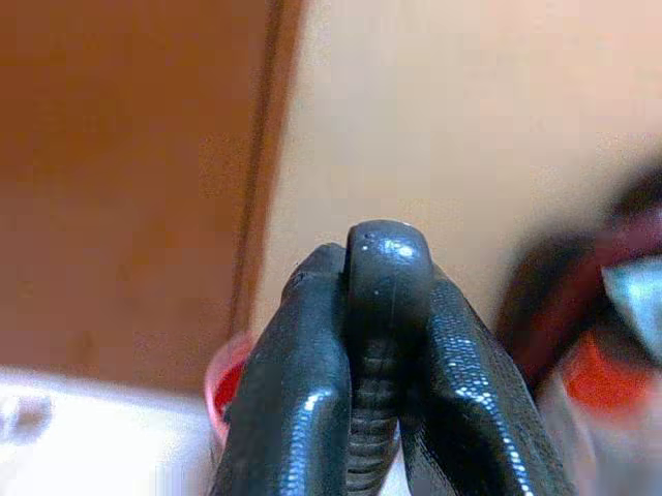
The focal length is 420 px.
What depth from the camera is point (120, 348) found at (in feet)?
2.833

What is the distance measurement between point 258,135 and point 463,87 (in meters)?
0.298

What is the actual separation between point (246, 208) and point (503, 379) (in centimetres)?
65.6

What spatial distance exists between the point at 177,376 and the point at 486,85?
805 millimetres

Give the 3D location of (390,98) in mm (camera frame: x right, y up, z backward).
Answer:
(79, 203, -584)

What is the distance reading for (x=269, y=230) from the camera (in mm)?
713

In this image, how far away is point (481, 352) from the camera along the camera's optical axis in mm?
62

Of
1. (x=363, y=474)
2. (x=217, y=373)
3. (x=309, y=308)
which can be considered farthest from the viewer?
(x=217, y=373)

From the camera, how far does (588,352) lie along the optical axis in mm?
572

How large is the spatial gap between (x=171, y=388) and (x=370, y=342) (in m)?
0.967

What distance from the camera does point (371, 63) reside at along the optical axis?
563mm

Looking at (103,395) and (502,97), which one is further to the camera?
(103,395)

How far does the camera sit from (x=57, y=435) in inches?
32.44

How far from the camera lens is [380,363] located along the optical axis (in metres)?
0.069

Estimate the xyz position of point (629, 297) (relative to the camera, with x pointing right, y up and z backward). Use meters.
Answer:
(0.373, -0.065, -0.529)

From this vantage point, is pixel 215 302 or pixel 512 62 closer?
pixel 512 62

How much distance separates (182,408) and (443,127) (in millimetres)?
790

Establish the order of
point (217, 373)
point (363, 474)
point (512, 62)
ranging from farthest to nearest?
point (217, 373) > point (512, 62) > point (363, 474)

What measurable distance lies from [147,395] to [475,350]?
101.7cm

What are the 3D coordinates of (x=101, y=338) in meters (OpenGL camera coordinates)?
(-0.470, -0.190, -0.851)

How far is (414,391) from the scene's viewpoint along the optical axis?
0.068 metres

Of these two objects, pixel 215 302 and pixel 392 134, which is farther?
pixel 215 302

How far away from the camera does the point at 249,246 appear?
733mm
